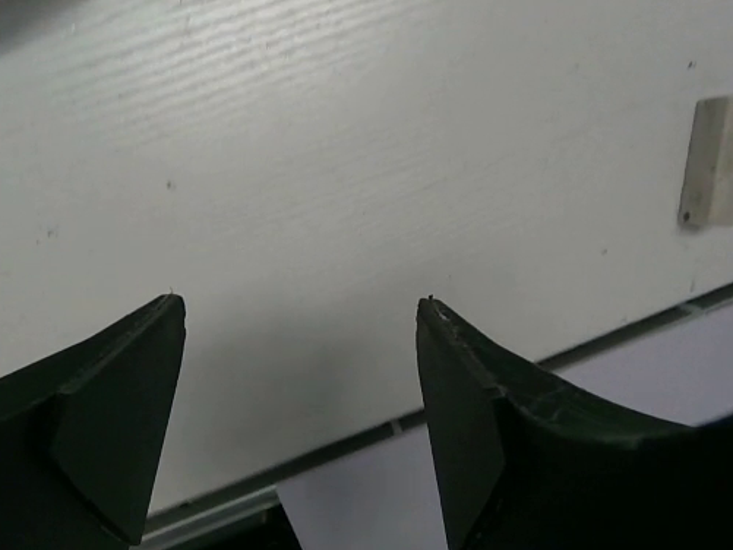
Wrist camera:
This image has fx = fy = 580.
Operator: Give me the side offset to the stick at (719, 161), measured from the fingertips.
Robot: 17.1 cm to the right
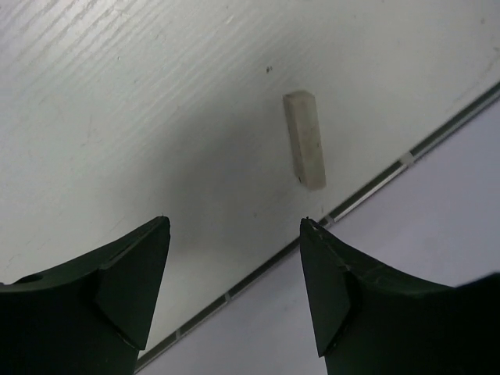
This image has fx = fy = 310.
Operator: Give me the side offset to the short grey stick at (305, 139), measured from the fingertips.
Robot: 3.7 cm to the right
